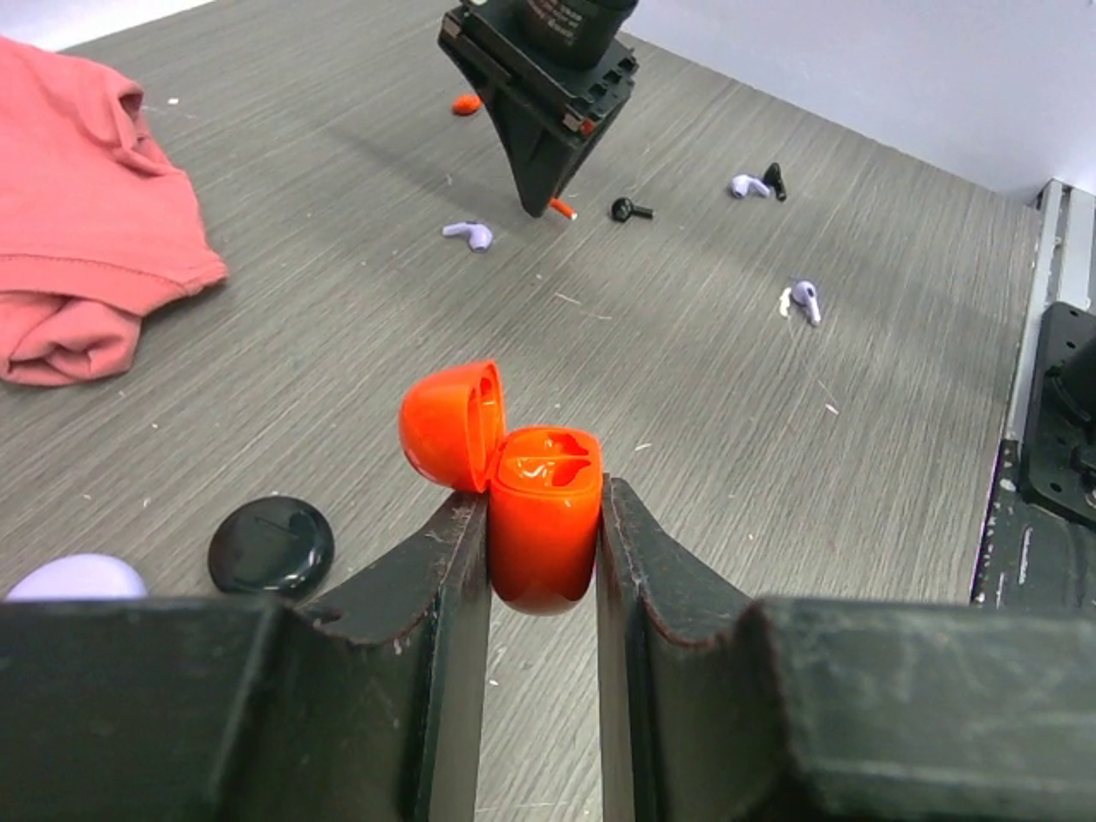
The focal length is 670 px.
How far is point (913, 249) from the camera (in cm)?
51.0
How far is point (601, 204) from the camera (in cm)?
48.2
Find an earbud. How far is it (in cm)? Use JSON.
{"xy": [476, 232], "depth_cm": 42.5}
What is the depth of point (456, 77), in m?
0.561
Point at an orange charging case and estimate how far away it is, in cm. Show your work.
Location: (538, 471)
Opposite edges: (449, 368), (590, 581)
Apparent span = √((590 - 449)² + (581 - 368)²) = 255 px
Actual span ≈ 4.8 cm
Depth = focal length × actual span / apparent span = 670 × 4.8 / 255 = 12.6 cm
